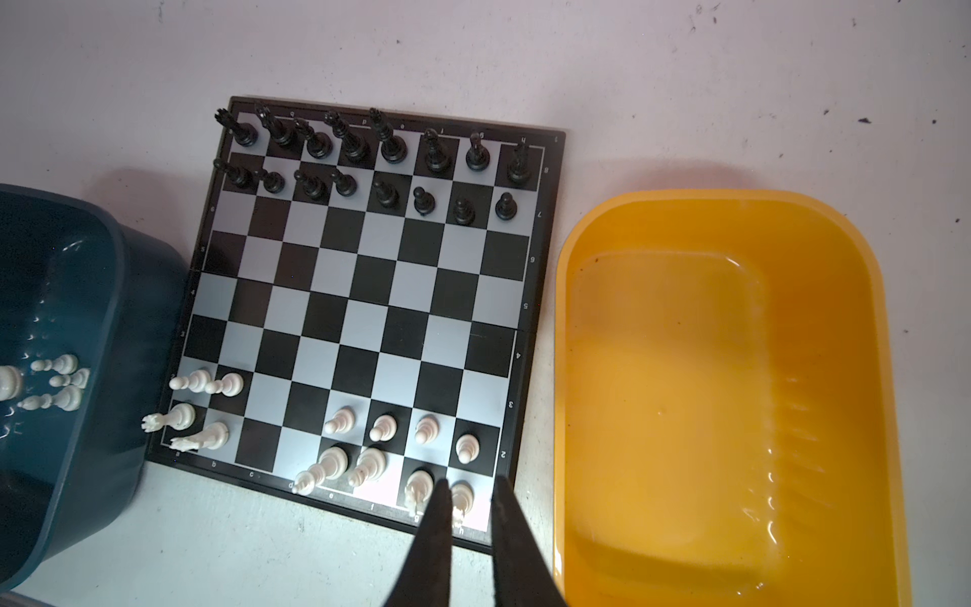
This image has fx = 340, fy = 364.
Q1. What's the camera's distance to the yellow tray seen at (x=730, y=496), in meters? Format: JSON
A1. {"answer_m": 0.227}

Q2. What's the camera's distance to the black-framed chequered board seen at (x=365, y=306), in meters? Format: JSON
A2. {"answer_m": 0.256}

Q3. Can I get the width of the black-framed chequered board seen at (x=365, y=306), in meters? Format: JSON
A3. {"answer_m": 0.278}

